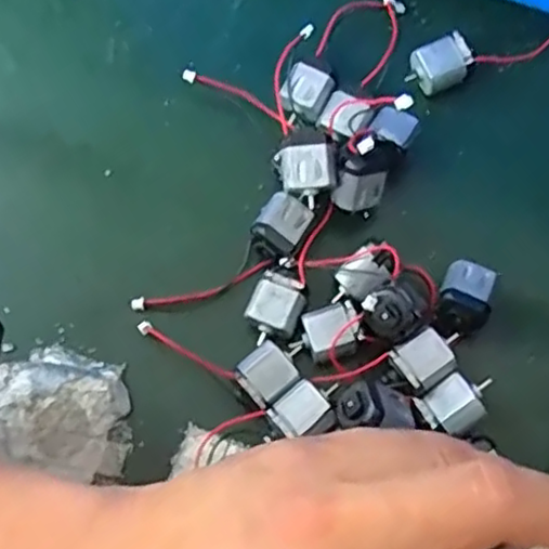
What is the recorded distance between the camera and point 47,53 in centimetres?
32.3

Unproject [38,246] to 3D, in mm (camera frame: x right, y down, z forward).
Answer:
(-97, -12, 297)

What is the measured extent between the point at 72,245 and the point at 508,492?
0.665 feet

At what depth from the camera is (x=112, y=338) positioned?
0.916 ft

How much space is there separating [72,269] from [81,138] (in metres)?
0.06

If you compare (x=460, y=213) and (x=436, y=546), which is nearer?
(x=436, y=546)

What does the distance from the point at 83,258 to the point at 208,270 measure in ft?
0.17

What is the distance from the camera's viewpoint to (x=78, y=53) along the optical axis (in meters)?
0.32

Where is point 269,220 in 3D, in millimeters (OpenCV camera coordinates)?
(-2, -20, 275)

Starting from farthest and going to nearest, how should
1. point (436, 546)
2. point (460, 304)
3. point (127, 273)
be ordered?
point (127, 273), point (460, 304), point (436, 546)

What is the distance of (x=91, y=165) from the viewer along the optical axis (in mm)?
308

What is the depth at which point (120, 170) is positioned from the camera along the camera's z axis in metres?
0.30

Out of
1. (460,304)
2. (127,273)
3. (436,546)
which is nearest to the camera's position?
(436,546)

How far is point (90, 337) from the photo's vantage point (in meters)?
0.28

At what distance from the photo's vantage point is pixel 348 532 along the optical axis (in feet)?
0.50

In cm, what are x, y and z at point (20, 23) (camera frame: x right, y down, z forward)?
(-11.5, -11.3, 32.9)

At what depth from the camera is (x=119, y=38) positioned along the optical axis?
32.1 cm

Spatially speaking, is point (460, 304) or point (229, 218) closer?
point (460, 304)

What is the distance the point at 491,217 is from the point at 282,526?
18.0 centimetres

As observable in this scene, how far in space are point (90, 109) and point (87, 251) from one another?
0.214 feet

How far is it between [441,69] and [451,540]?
0.20 m

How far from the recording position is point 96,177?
305 millimetres

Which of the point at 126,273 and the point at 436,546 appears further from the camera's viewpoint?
the point at 126,273
